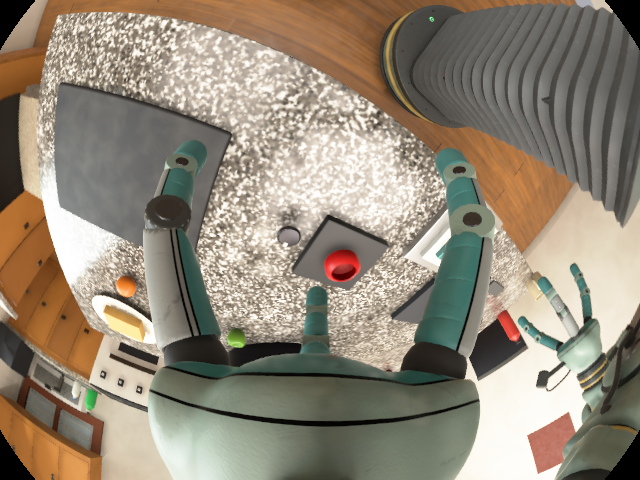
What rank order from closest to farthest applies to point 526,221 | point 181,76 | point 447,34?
point 181,76 → point 447,34 → point 526,221

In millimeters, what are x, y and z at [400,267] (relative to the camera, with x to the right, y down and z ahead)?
(171, 58, 452)

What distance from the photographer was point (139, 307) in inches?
17.93

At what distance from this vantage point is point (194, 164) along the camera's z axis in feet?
0.29

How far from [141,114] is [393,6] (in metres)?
1.11

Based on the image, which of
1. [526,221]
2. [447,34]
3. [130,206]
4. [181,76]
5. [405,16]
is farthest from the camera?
[526,221]

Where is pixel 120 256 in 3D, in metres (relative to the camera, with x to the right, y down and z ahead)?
(-0.428, 0.035, 0.346)

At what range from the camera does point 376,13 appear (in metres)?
0.60

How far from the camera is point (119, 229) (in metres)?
0.30

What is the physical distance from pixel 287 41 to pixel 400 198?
87.5cm

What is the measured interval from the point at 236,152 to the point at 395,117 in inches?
37.44

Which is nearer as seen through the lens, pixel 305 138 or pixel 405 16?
pixel 305 138

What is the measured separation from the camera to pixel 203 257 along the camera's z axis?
0.38 m

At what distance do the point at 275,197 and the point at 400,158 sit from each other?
0.19 metres

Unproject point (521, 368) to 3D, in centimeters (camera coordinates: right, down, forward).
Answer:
(206.3, 131.5, 135.4)

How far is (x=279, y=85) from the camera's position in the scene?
22.4 cm

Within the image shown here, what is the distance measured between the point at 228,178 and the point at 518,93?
1.833ft

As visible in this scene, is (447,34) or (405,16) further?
(405,16)

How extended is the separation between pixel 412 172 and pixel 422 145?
4.6cm

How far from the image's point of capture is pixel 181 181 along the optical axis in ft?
0.25

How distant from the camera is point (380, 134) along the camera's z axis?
277 millimetres

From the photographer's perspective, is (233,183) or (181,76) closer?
(181,76)

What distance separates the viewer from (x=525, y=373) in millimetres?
1286
